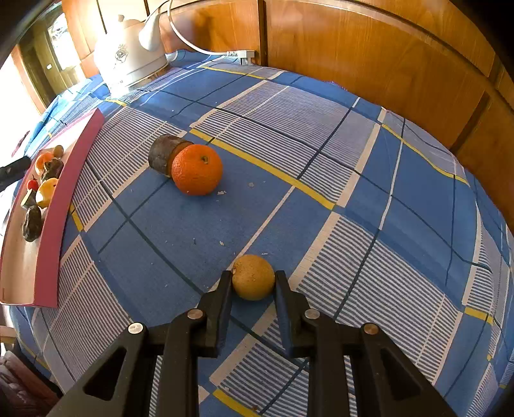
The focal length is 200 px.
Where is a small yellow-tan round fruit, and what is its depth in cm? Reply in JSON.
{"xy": [252, 272], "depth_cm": 10.4}
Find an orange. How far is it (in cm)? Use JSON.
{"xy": [197, 168], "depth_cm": 12.9}
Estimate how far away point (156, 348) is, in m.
0.060
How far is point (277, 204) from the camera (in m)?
0.146
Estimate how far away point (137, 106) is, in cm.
22.8
